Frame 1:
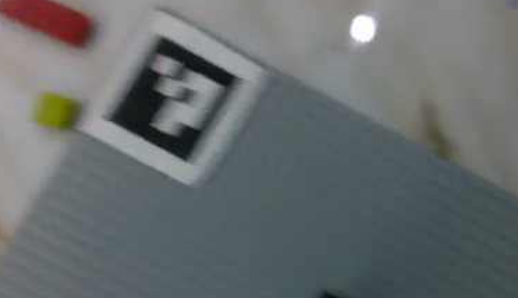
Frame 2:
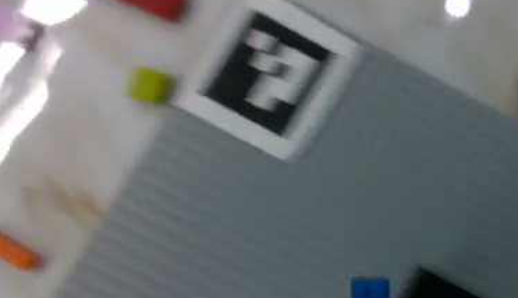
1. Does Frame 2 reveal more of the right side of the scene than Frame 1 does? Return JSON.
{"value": "no"}
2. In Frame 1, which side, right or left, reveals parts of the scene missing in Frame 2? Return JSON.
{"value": "right"}
